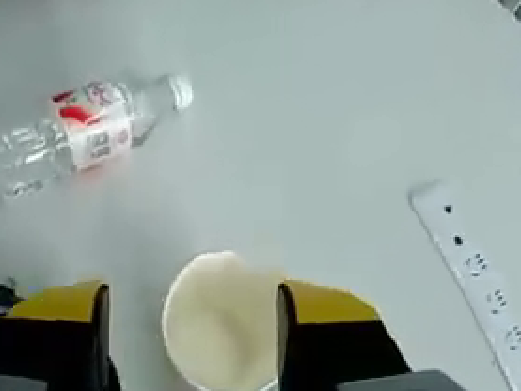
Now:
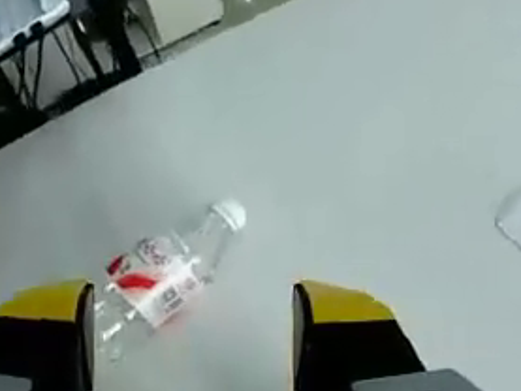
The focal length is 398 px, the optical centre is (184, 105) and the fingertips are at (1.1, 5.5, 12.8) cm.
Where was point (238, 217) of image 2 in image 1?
[184, 96]
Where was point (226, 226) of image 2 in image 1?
[172, 99]
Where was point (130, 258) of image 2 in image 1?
[78, 94]
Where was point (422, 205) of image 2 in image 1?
[348, 155]
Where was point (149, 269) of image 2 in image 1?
[92, 107]
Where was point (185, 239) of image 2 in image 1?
[132, 95]
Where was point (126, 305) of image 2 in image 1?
[60, 134]
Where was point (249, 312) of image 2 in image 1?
[168, 186]
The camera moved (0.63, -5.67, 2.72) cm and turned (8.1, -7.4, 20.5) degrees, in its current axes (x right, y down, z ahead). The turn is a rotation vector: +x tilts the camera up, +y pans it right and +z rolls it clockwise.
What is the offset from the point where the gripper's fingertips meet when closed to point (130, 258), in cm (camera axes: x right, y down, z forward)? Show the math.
In image 1: (78, 94)
Lens distortion: too large to triangulate
Depth by eye ≈ 27.1 cm
Right of the camera ≈ -3.9 cm
Down from the camera ≈ 11.1 cm
Offset = (right, down, depth) - fingertips = (-3.9, 11.1, 27.1) - (1.1, 5.5, 12.8) = (-5.0, 5.6, 14.3) cm
If I closed now, would that point be between the fingertips? no
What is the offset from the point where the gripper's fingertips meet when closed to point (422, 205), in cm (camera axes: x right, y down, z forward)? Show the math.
In image 1: (348, 155)
Lens distortion: too large to triangulate
Depth by eye ≈ 28.6 cm
Right of the camera ≈ 20.1 cm
Down from the camera ≈ 8.5 cm
Offset = (right, down, depth) - fingertips = (20.1, 8.5, 28.6) - (1.1, 5.5, 12.8) = (19.0, 3.0, 15.8) cm
If I closed now, would that point be between the fingertips? no
